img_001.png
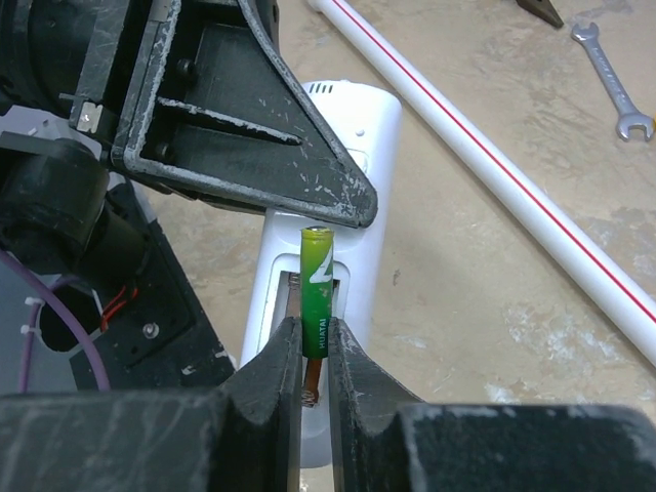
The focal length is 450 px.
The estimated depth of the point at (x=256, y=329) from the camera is 6.2 inches.
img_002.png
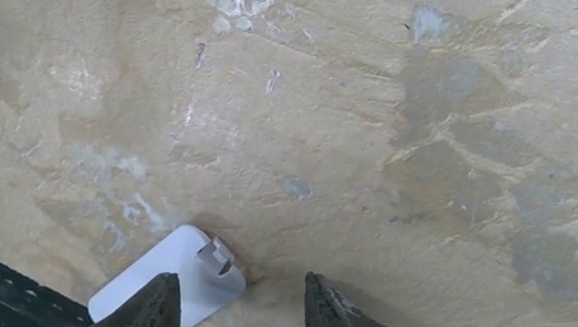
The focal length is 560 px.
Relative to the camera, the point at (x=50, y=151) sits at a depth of 6.7 inches.
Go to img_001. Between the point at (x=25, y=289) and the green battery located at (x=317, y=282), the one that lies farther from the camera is the point at (x=25, y=289).
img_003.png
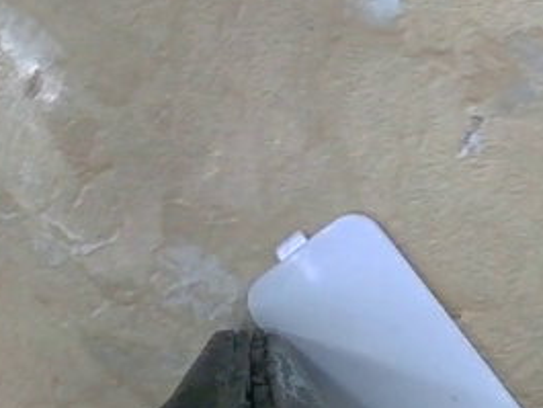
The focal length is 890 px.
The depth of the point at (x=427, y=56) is 5.3 inches.
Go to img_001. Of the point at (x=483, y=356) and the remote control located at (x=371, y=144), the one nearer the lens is the remote control located at (x=371, y=144).
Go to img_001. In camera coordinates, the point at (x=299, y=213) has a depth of 6.0 inches.
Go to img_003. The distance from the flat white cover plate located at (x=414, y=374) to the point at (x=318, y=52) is 2.1 inches.
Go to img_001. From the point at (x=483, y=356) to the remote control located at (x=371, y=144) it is 7.6 inches.
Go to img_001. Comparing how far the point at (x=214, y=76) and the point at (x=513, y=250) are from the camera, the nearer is the point at (x=214, y=76).
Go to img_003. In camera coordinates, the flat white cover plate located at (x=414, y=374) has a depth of 5.7 inches.
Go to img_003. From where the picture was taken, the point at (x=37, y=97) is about 6.0 inches away.
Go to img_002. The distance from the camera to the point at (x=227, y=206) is 6.3 inches.
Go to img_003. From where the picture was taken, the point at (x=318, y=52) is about 5.5 inches away.
